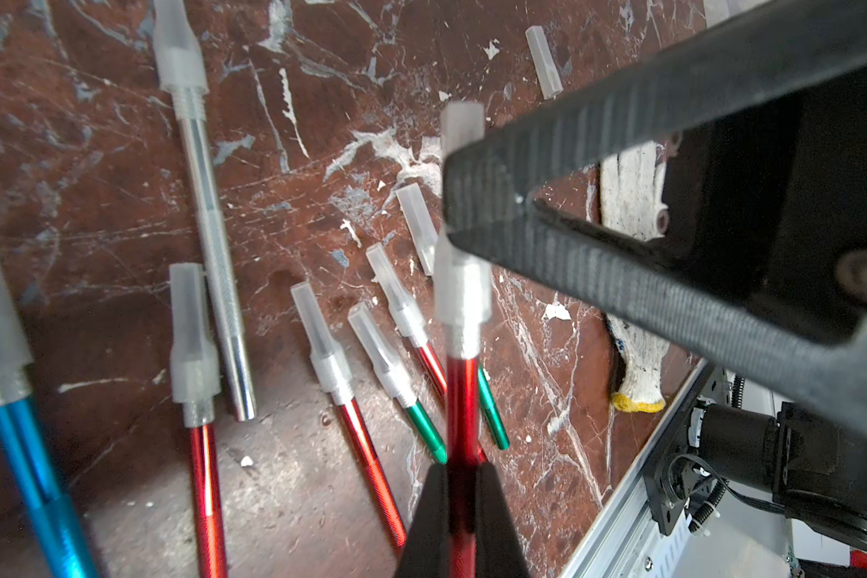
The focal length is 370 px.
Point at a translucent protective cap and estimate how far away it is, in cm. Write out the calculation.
Position in the image: (389, 367)
Edges: (356, 304), (409, 406)
Size in the image = sqrt((409 - 356)**2 + (406 - 304)**2) = 115 px
Actual size ~ 4.9 cm
Depth = focal length * actual size / size in the image = 370 * 4.9 / 115 = 15.8 cm
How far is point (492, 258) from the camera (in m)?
0.06
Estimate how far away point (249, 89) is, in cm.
13.5
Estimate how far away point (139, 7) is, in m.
0.12
